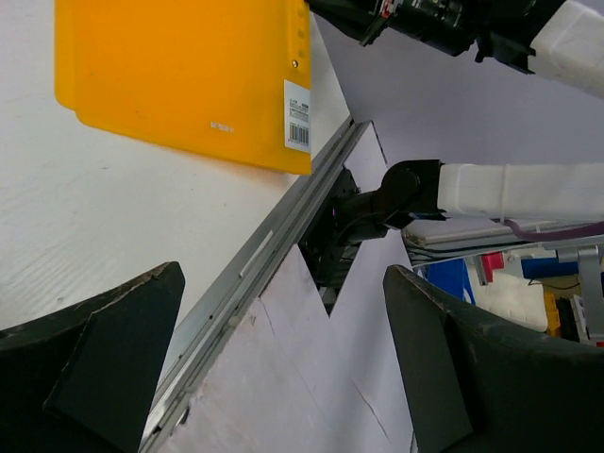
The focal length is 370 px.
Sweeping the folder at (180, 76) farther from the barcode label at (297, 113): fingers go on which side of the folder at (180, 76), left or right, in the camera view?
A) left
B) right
B

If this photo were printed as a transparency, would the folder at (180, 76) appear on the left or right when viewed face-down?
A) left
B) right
B

